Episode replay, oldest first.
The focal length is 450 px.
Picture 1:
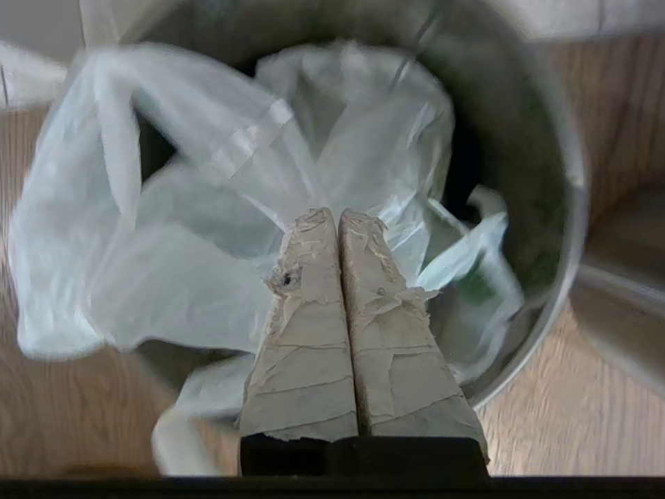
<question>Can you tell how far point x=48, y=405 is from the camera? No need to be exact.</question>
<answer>52 centimetres.</answer>
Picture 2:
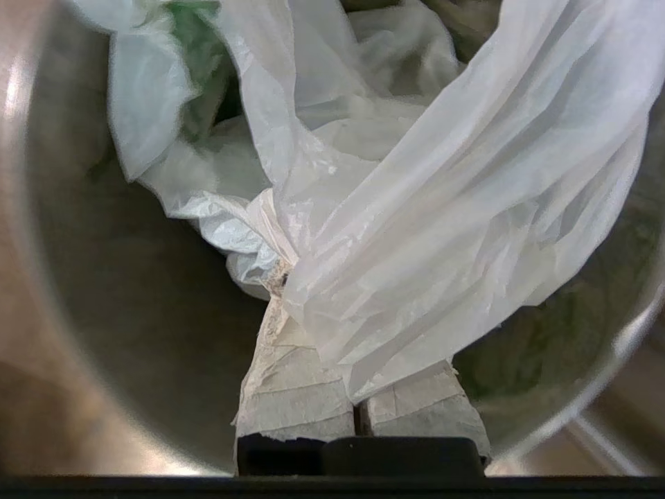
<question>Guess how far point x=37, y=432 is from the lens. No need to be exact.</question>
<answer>47 centimetres.</answer>
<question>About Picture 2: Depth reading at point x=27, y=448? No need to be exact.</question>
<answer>48 centimetres.</answer>
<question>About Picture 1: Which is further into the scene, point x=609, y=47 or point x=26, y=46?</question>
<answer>Point x=609, y=47.</answer>
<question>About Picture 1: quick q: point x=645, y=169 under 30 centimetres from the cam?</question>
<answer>No.</answer>
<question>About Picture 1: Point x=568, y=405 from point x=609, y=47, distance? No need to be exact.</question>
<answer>36 centimetres.</answer>
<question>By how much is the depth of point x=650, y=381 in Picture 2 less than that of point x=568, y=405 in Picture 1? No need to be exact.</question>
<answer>16 centimetres.</answer>
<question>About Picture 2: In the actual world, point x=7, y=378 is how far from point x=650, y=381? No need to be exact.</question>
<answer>60 centimetres.</answer>
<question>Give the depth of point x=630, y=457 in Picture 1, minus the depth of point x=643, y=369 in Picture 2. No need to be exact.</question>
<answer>16 centimetres.</answer>
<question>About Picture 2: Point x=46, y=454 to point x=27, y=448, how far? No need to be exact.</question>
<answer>2 centimetres.</answer>
